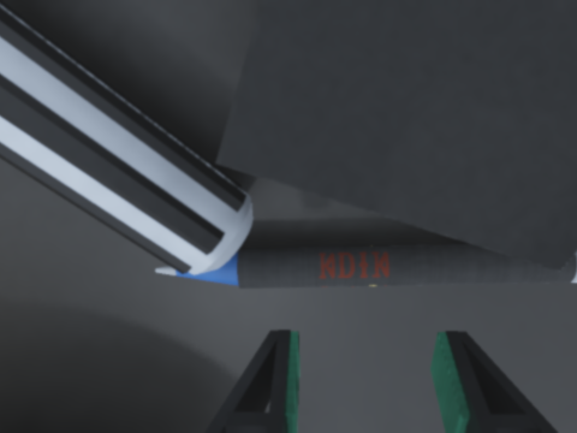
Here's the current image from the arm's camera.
Estimate the distance between the camera and the screwdriver seen at (79, 135). Report lengths in centimetres.
=> 8.1cm.
What's the z-distance of the spot at (364, 429) from the camera? Report lengths in centimetres.
=> 16.1cm.
Where along the depth axis is the spot at (167, 313), counting from the camera? Report lengths in centimetres.
=> 13.3cm.
Please compute the straight-line distance between the spot at (65, 42) and the screwdriver seen at (79, 135). Report lengths in centimetres.
=> 2.4cm.
What's the z-distance of the spot at (36, 342) from the camera? Report lengths in centimetres.
=> 14.1cm.
What depth does the camera see the spot at (245, 181) at? Report lengths in centimetres.
=> 10.8cm.
